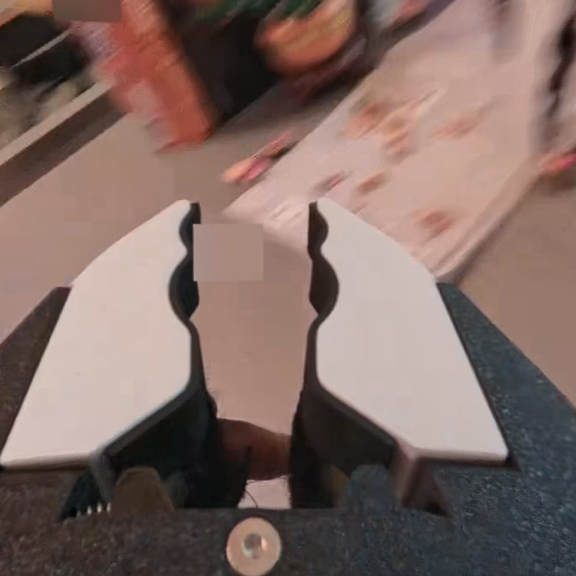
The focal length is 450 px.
viewer distance to the surface at <488, 145>: 292 mm.
far object the table located at <531, 308> vs the potted build located at <298, 13>: The potted build.
the sheet located at <403, 163> distance from lens: 309 mm.
